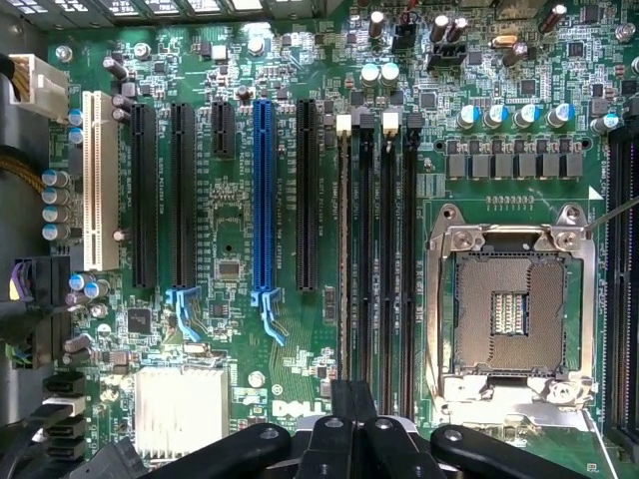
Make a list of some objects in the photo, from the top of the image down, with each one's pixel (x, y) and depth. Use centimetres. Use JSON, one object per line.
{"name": "cylindrical capacitor", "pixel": [556, 14], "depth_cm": 17.0}
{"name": "cylindrical capacitor", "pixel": [376, 21], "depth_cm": 17.7}
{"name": "cylindrical capacitor", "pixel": [440, 24], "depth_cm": 17.5}
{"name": "cylindrical capacitor", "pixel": [459, 26], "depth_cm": 17.4}
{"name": "cylindrical capacitor", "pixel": [519, 50], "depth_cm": 17.3}
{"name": "cylindrical capacitor", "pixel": [117, 70], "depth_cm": 19.3}
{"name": "cylindrical capacitor", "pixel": [389, 75], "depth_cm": 18.0}
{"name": "black expansion slot", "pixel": [307, 111], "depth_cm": 18.4}
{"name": "cylindrical capacitor", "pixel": [563, 113], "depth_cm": 17.5}
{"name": "cylindrical capacitor", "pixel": [528, 114], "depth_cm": 17.6}
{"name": "cylindrical capacitor", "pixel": [468, 115], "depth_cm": 17.8}
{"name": "cylindrical capacitor", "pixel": [496, 115], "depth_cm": 17.7}
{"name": "cylindrical capacitor", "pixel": [601, 126], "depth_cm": 17.7}
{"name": "white expansion slot", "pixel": [100, 141], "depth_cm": 18.6}
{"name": "black expansion slot", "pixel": [183, 143], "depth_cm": 19.0}
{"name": "black expansion slot", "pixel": [144, 165], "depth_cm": 19.3}
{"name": "cylindrical capacitor", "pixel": [50, 196], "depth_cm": 19.5}
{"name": "cylindrical capacitor", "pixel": [51, 214], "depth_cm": 19.5}
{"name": "blue expansion slot", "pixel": [264, 293], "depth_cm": 18.4}
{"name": "cylindrical capacitor", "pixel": [84, 340], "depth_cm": 20.1}

